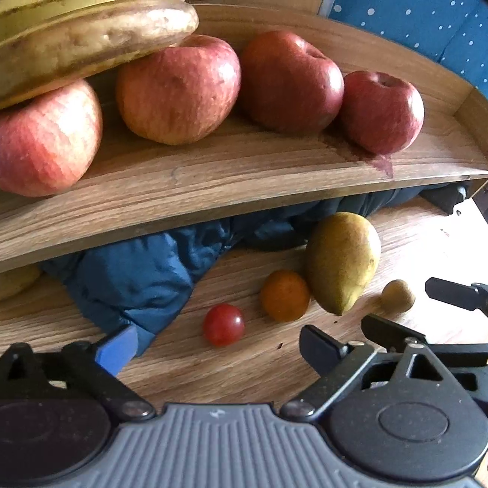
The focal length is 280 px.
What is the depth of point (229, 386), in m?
0.16
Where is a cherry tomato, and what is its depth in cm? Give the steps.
Location: (224, 325)
Endpoints: (215, 305), (229, 344)
Size in pixels = √((229 - 215)² + (344 - 305)²) = 41 px
Actual size ≈ 2.4 cm
Depth = focal length × actual size / size in pixels = 280 × 2.4 / 41 = 16.4 cm
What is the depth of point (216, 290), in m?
0.18
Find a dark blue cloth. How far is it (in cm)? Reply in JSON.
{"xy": [140, 278], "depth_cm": 14.4}
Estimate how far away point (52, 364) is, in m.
0.08
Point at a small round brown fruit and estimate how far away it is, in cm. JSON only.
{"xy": [398, 297], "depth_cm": 17.6}
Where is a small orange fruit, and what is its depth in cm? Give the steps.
Location: (285, 297)
Endpoints: (276, 271), (292, 321)
Size in pixels = √((292 - 276)² + (321 - 271)²) = 52 px
Actual size ≈ 3.3 cm
Depth = focal length × actual size / size in pixels = 280 × 3.3 / 52 = 17.8 cm
